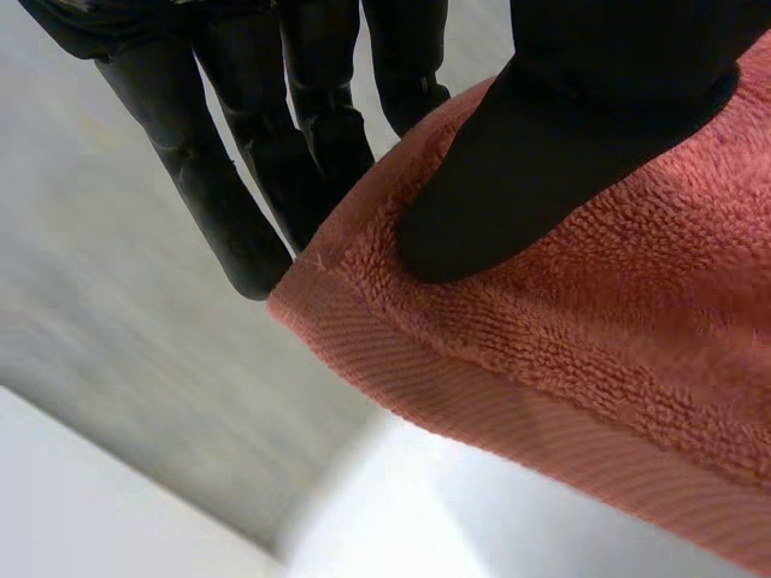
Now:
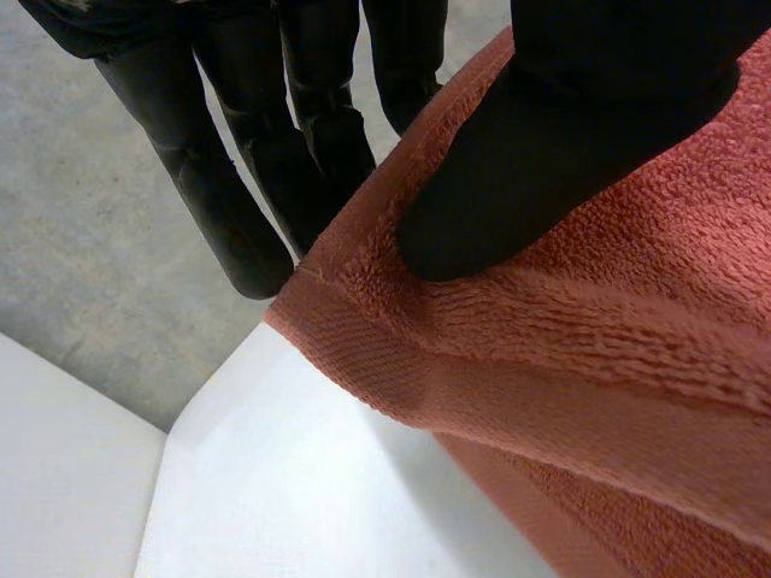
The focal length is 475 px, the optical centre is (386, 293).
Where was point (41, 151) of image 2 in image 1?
[168, 294]
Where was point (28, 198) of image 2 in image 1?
[155, 336]
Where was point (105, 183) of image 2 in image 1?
[221, 318]
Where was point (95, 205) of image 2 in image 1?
[212, 338]
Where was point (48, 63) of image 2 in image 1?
[177, 218]
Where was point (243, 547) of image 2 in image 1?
out of view
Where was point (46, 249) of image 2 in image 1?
[168, 382]
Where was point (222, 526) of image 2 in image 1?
out of view
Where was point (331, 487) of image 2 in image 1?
out of view
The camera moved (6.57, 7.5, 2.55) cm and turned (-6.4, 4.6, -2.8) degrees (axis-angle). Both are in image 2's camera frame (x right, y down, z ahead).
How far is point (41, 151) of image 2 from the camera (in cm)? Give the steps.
Match in image 1: (168, 294)
Lens distortion: small
With the camera's turn undone = (168, 294) rotated by (6.4, -4.6, 2.8) degrees = (120, 227)
Shift in x = 120 - 41 = 79 px
Pixels from centre = 120 - 386 = -266 px
Depth = (focal length * move right - pixels from centre * move ahead) / shift = (475 * 6.57 - (-266) * 2.55) / 79 = (3120.75 - (-678.3)) / 79 = 3799.05 / 79 = 48.1 cm
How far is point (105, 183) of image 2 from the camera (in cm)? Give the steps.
Match in image 1: (221, 318)
Lens distortion: small
With the camera's turn undone = (221, 318) rotated by (6.4, -4.6, 2.8) degrees = (177, 256)
Shift in y = 256 - 183 = 73 px
Pixels from centre = 256 - 293 = -37 px
Depth = (focal length * move down - pixels from centre * move ahead) / shift = (475 * 7.5 - (-37) * 2.55) / 73 = (3562.5 - (-94.35)) / 73 = 3656.85 / 73 = 50.1 cm
